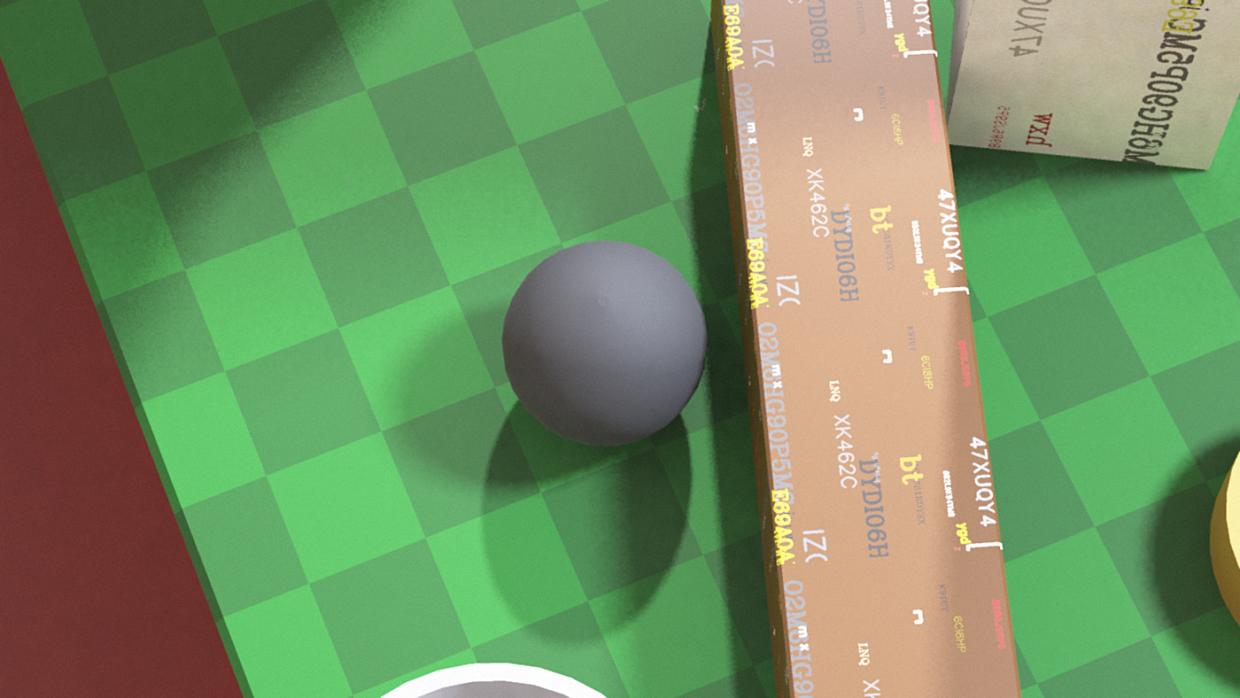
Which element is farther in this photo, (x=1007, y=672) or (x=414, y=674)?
(x=414, y=674)

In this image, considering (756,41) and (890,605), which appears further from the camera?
(756,41)

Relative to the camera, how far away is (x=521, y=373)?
1.942 ft

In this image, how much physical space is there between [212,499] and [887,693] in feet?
0.502

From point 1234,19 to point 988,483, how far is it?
0.347 feet

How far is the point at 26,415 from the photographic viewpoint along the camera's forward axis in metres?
1.388

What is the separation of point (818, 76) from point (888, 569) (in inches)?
4.31

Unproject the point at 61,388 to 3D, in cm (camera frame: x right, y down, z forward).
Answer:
(-26.9, 1.9, 139.3)

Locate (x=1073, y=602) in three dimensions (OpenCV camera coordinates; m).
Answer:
(0.094, 0.053, 0.603)

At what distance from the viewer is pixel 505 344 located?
598mm

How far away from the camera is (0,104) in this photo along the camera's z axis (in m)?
1.454

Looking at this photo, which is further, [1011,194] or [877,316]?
[1011,194]

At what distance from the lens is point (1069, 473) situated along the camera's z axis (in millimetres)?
614

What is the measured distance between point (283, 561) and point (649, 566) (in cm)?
7.7

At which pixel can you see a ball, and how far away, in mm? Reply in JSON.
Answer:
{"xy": [604, 343], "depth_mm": 582}

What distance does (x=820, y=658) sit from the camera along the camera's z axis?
558mm

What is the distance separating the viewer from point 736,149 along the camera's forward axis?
1.977 ft

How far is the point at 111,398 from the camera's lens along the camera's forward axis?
1391mm
